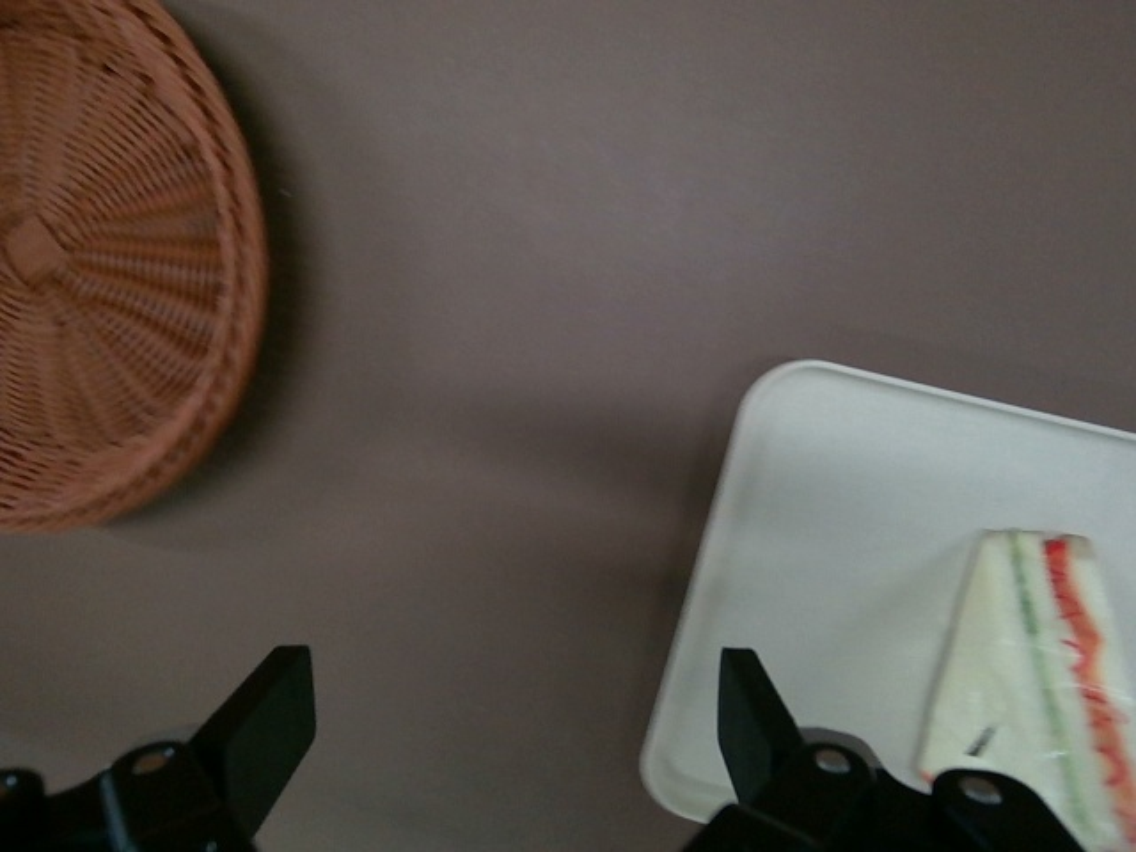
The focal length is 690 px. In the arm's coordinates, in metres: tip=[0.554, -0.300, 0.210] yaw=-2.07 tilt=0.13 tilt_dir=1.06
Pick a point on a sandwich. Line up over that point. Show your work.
Sandwich: at (1039, 682)
Spot straight below the gripper: (599, 469)
Offset right in the image ≈ 0.210 m
Offset up in the image ≈ -0.093 m
Image right, in the arm's axes = (cos(yaw), sin(yaw)) = (cos(-2.07), sin(-2.07)) = (-0.479, -0.878)
Image up, in the arm's axes = (-sin(yaw), cos(yaw)) = (0.878, -0.479)
Move = offset right × image right + offset up × image up = 0.210 × (-0.479, -0.878) + (-0.093) × (0.878, -0.479) = (-0.182, -0.140) m
Target = tip + move = (0.554, -0.300) + (-0.182, -0.140) = (0.372, -0.440) m
Length of the move = √((-0.182)² + (-0.140)²) = 0.230 m
Already lined up (within 0.02 m)? 0.230 ≥ 0.02, so no
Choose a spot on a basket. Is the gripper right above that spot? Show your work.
Basket: at (107, 267)
Spot straight below the gripper: (599, 469)
Offset right in the image ≈ -0.261 m
Offset up in the image ≈ 0.111 m
Image right, in the arm's axes = (cos(yaw), sin(yaw)) = (cos(-2.07), sin(-2.07)) = (-0.479, -0.878)
Image up, in the arm's axes = (-sin(yaw), cos(yaw)) = (0.878, -0.479)
Move = offset right × image right + offset up × image up = -0.261 × (-0.479, -0.878) + 0.111 × (0.878, -0.479) = (0.222, 0.176) m
Target = tip + move = (0.554, -0.300) + (0.222, 0.176) = (0.776, -0.124) m
Length of the move = √(0.222² + 0.176²) = 0.283 m
Lined up (within 0.02 m)? 0.283 ≥ 0.02, so no
